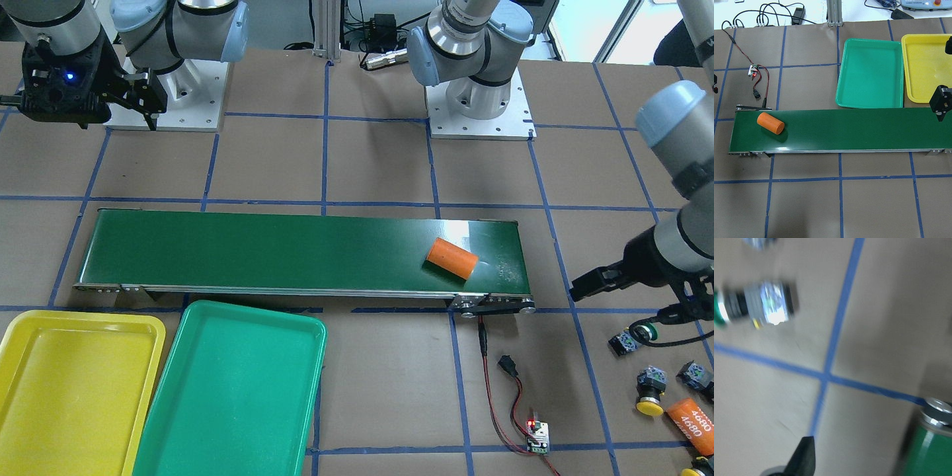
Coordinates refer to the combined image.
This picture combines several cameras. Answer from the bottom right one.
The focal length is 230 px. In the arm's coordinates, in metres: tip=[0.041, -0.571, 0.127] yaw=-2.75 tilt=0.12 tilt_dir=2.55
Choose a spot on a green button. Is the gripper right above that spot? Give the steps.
Green button: at (749, 304)
Spot straight below the gripper: (868, 381)
Gap right in the image ≈ -0.119 m
Gap up in the image ≈ 0.097 m
Image right, in the arm's axes = (cos(yaw), sin(yaw)) = (cos(-2.75), sin(-2.75)) = (-0.924, -0.382)
Image up, in the arm's axes = (-sin(yaw), cos(yaw)) = (0.382, -0.924)
Move = gap right × image right + gap up × image up = -0.119 × (-0.924, -0.382) + 0.097 × (0.382, -0.924) = (0.147, -0.044) m
Goal = tip + move = (0.041, -0.571) + (0.147, -0.044) = (0.188, -0.615) m
Length of the move = √(0.147² + (-0.044)²) = 0.153 m
Lined up (within 0.02 m)? 0.153 ≥ 0.02, so no
